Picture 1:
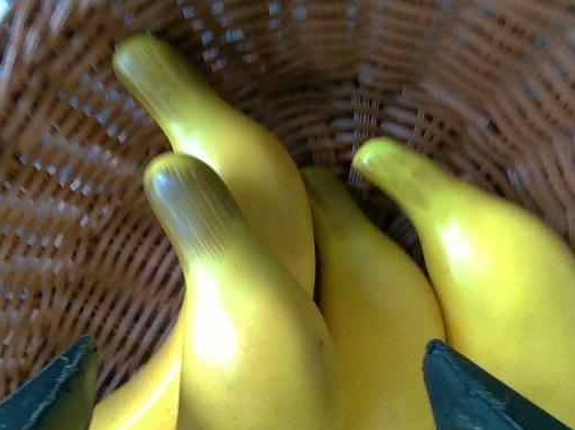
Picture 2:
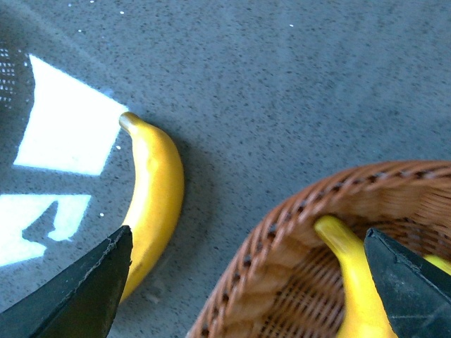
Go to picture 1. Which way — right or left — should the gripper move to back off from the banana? left
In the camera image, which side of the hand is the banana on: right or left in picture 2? left
